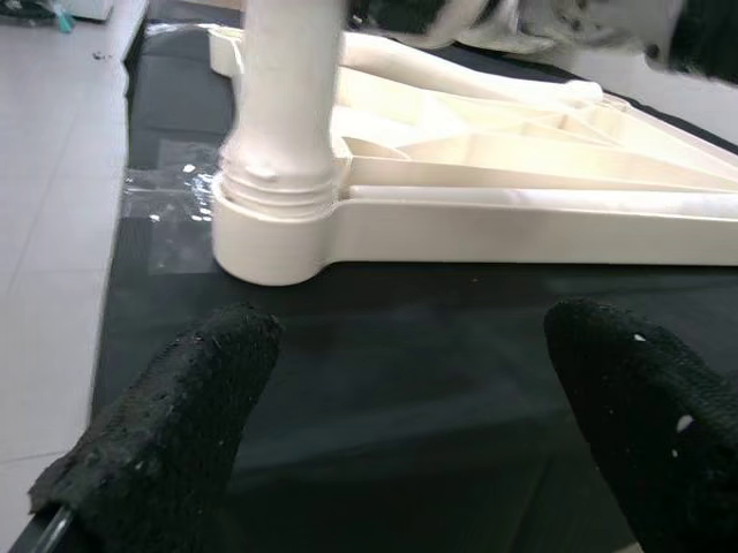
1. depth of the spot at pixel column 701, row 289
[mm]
Somewhere near 343 millimetres.
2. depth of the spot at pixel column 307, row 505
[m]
Looks like 0.178 metres.
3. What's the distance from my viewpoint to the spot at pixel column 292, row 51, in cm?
Estimated at 17.9 centimetres.
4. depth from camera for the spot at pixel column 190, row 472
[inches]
Depth: 2.5 inches.
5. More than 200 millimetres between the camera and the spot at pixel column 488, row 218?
Yes
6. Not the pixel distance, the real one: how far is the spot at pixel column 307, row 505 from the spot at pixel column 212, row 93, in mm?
The distance is about 386 millimetres.
